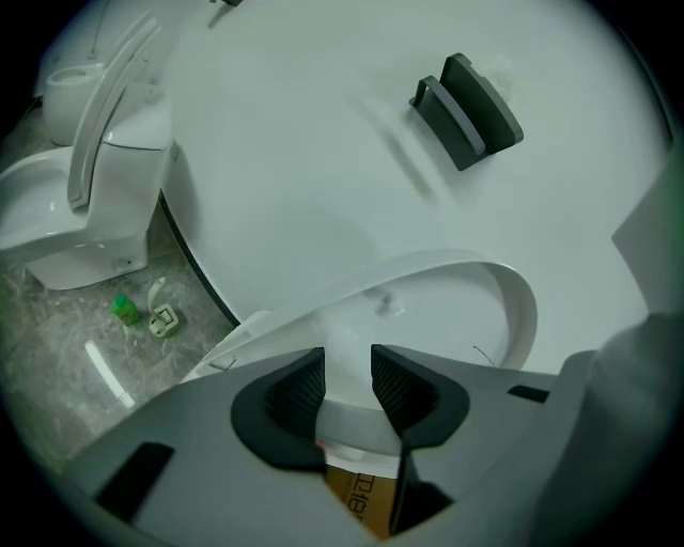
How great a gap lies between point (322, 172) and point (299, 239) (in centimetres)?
16.6

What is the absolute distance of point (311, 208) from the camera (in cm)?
34.8

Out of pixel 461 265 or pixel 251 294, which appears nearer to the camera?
pixel 461 265

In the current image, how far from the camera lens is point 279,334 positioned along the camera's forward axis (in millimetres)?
228

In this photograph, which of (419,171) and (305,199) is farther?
(305,199)

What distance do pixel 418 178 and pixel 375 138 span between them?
0.112 meters

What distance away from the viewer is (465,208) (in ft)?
0.837

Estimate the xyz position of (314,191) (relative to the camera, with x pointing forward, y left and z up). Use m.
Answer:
(0.330, 0.064, 0.173)

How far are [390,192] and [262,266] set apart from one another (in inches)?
16.01

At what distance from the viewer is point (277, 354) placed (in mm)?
245

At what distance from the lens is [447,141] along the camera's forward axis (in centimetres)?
20.8

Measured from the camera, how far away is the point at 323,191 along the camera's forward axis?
326mm

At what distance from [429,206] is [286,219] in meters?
0.319

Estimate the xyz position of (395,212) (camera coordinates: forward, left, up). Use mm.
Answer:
(300, -102, 116)

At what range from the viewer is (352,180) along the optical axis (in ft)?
0.981

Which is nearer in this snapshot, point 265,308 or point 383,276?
point 383,276

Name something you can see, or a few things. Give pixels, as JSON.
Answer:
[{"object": "dark bracket", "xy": [465, 106]}]

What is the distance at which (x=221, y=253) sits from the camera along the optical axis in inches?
20.11
